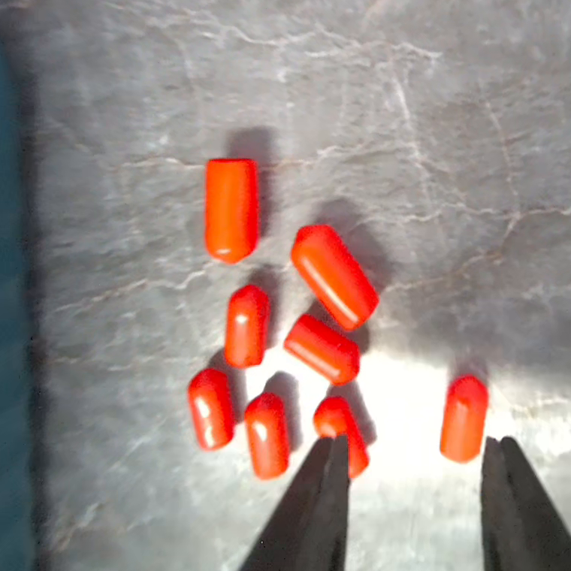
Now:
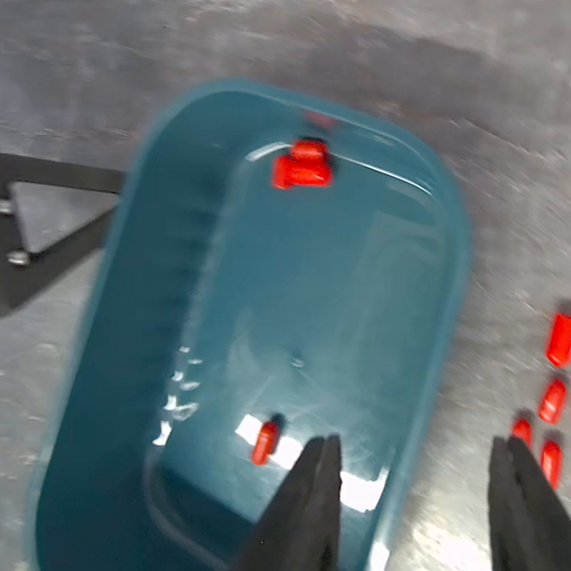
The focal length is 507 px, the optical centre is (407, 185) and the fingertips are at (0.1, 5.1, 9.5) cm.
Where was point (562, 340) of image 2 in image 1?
[228, 210]
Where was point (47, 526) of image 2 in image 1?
out of view
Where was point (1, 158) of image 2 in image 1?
out of view
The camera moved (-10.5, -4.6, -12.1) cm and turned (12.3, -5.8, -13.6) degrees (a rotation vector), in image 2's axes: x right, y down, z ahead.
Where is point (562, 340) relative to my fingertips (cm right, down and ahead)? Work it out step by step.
Match in image 1: (228, 210)
Lens distortion: small
Corrected for the turn = (228, 210) rotated by (-12.3, 5.8, 13.6) degrees = (266, 281)
Parallax in x = 266 - 562 = -296 px
Pixels from centre = 266 - 407 = -141 px
Depth = (focal length × move right - pixels from centre × move ahead) / parallax = (507 × (-10.5) - (-141) × (-12.1)) / (-296) = (-5323.5 - 1706.1) / (-296) = -7029.6 / (-296) = 23.7 cm
Right of the camera ≈ 7.3 cm
Down from the camera ≈ 6.8 cm
From the fingertips = (right, down, depth) - fingertips = (7.3, 6.8, 23.7) - (0.1, 5.1, 9.5) = (7.2, 1.7, 14.2) cm
Between the fingers? no
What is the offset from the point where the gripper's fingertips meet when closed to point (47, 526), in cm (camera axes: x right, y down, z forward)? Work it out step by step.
Match in image 1: out of view, so can't triangulate
Depth ≈ 23.6 cm
Right of the camera ≈ -16.8 cm
Down from the camera ≈ 14.9 cm
From the fingertips = (right, down, depth) - fingertips = (-16.8, 14.9, 23.6) - (0.1, 5.1, 9.5) = (-16.9, 9.8, 14.1) cm
Between the fingers? no
